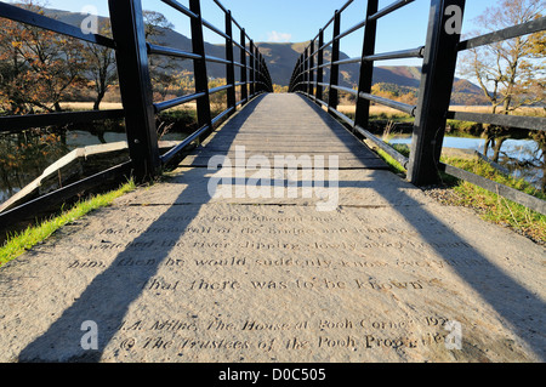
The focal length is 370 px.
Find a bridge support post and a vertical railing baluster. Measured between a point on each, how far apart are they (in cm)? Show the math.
Bridge support post: at (334, 60), depth ≈ 455.4 cm
Vertical railing baluster: at (231, 62), depth ≈ 421.9 cm
Gap in the image plane ≈ 122.5 cm
Depth gap = 455.4 - 421.9 = 33.5 cm
Total distance = √(gap in the image plane² + depth gap²) = √(122.5² + 33.5²) = 127.0 cm
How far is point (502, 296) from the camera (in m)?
1.431
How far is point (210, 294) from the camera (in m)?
1.446
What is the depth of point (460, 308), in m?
1.395
